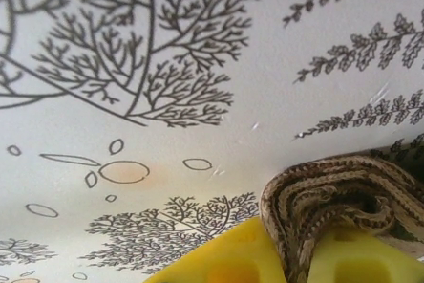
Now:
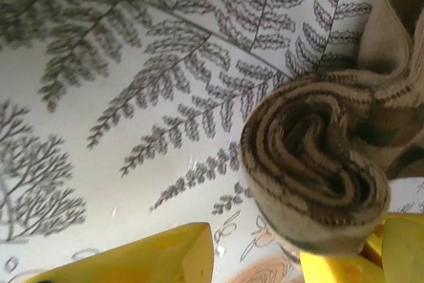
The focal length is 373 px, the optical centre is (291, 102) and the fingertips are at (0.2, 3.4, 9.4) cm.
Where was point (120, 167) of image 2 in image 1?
[299, 69]
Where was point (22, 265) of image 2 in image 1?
[127, 152]
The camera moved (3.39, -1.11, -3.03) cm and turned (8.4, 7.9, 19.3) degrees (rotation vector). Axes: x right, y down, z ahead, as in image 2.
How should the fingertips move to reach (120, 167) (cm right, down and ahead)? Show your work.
Same point in image 1: (299, 69)
Lens distortion: small
Corrected for the turn = (299, 69) rotated by (-8.4, -7.9, -19.3) degrees = (246, 131)
Disparity in x = 246 - 120 = 126 px
Pixels from centre = 246 - 291 = -45 px
Depth = (focal length × move right - pixels from centre × move ahead) / disparity = (373 × 3.39 - (-45) × (-3.03)) / 126 = (1264.47 - 136.35) / 126 = 1128.12 / 126 = 9.0 cm
Right of the camera = (x - centre x) × depth / focal length = (120 - 291) × 9.0 / 373 = -4.1 cm
Down from the camera = (y - centre y) × depth / focal length = (167 - 102) × 9.0 / 373 = 1.6 cm
Offset = (right, down, depth) - fingertips = (-4.1, 1.6, 9.0) - (0.2, 3.4, 9.4) = (-4.3, -1.8, -0.4) cm
Between the fingers? no
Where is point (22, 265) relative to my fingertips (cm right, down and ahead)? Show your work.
Same point in image 1: (127, 152)
Lens distortion: small
Corrected for the turn = (127, 152) rotated by (-8.4, -7.9, -19.3) degrees = (93, 282)
Disparity in x = 93 - 22 = 71 px
Pixels from centre = 93 - 291 = -198 px
Depth = (focal length × move right - pixels from centre × move ahead) / disparity = (373 × 3.39 - (-198) × (-3.03)) / 71 = (1264.47 - 599.94) / 71 = 664.53 / 71 = 9.4 cm
Right of the camera = (x - centre x) × depth / focal length = (22 - 291) × 9.4 / 373 = -6.8 cm
Down from the camera = (y - centre y) × depth / focal length = (265 - 102) × 9.4 / 373 = 4.1 cm
Offset = (right, down, depth) - fingertips = (-6.8, 4.1, 9.4) - (0.2, 3.4, 9.4) = (-7.0, 0.7, 0.0) cm
Between the fingers? no
